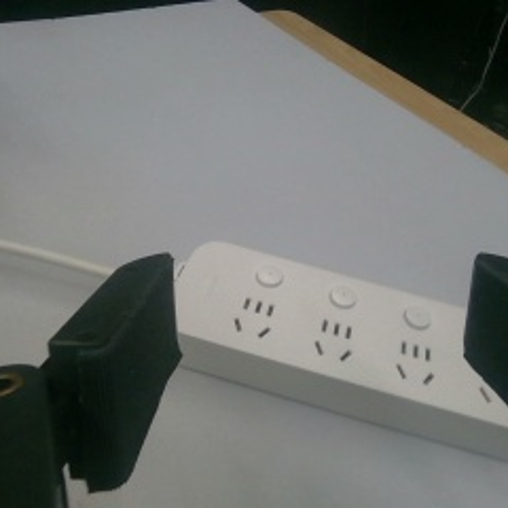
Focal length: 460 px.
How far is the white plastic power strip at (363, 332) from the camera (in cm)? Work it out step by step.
Real size ≈ 6.9 cm
Edges: (341, 411), (376, 287)
Size in the image = √((376 − 341)² + (411 − 287)²) = 129 px
Distance from the camera = focal length × real size ÷ size in the image = 460 × 6.9 ÷ 129 = 24.6 cm
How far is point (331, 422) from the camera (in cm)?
23.2
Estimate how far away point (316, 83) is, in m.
0.484
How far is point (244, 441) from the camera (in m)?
0.219
